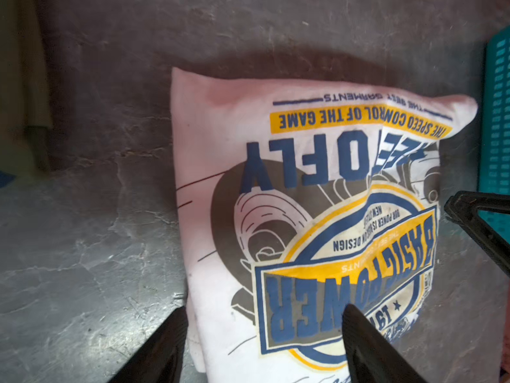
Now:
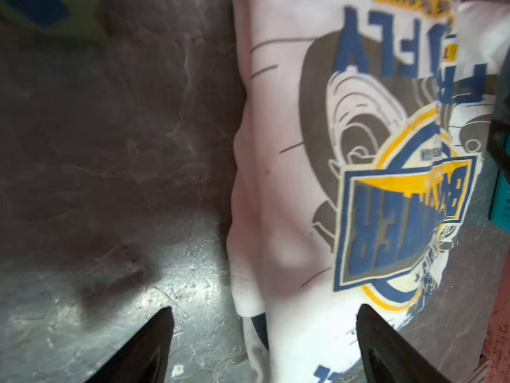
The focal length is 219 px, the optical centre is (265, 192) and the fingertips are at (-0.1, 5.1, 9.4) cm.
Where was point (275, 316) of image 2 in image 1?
[212, 376]
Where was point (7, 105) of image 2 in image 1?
out of view
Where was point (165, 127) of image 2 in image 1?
[107, 223]
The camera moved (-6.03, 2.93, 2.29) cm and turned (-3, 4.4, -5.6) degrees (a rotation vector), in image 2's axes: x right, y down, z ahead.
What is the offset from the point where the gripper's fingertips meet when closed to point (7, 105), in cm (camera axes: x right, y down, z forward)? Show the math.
Same point in image 1: out of view, so can't triangulate
Depth ≈ 7.7 cm
Right of the camera ≈ -9.1 cm
Down from the camera ≈ -2.9 cm
Offset = (right, down, depth) - fingertips = (-9.1, -2.9, 7.7) - (-0.1, 5.1, 9.4) = (-9.0, -8.0, -1.7) cm
Would closing now pinch that exact spot? no
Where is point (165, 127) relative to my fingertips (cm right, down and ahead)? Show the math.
Same point in image 1: (107, 223)
Lens distortion: small
Without the rotation = (107, 223) rotated by (3, -4.4, 5.6) degrees = (79, 196)
Disparity in x = 79 - 165 = -86 px
Pixels from centre = 79 - 265 = -186 px
Depth = (focal length * move right - pixels from centre * move ahead) / disparity = (219 * (-6.03) - (-186) * 2.29) / (-86) = (-1320.57 - (-425.94)) / (-86) = -894.63 / (-86) = 10.4 cm
Right of the camera ≈ -4.7 cm
Down from the camera ≈ -2.9 cm
Offset = (right, down, depth) - fingertips = (-4.7, -2.9, 10.4) - (-0.1, 5.1, 9.4) = (-4.6, -8.0, 1.0) cm
Would closing now pinch that exact spot? no
